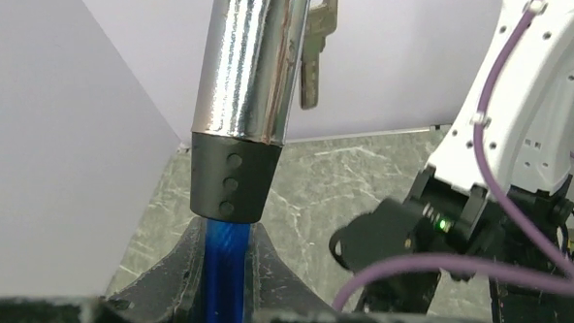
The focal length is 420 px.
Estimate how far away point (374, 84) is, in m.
0.83
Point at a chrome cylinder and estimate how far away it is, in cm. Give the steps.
Location: (262, 5)
Edges: (206, 50), (297, 66)
Apparent span = √((297 − 206)² + (66 − 50)²) = 92 px
Actual span ≈ 2.3 cm
Depth = focal length × actual span / apparent span = 420 × 2.3 / 92 = 10.5 cm
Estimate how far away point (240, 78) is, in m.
0.10
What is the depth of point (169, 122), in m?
1.08
